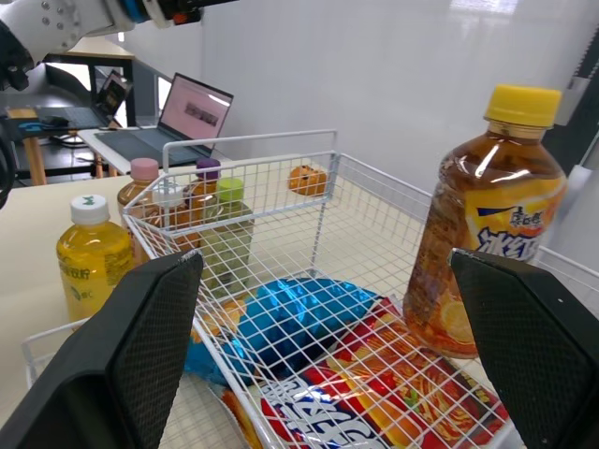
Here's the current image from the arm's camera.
What's the range from the camera to the surface at (352, 331) (inches)? Number only. -> 12.0
i need the depth for the surface at (504, 379)
(Unit: inches) Number only. -> 3.1
Which has more distance from the camera: the surface at (420, 266) or the surface at (481, 188)? -> surface at (420, 266)
need distance the surface at (430, 231) to the surface at (111, 309)
(Unit: inches) Number only. -> 6.9
The surface at (425, 252) — depth (inches)? Number only. -> 8.3
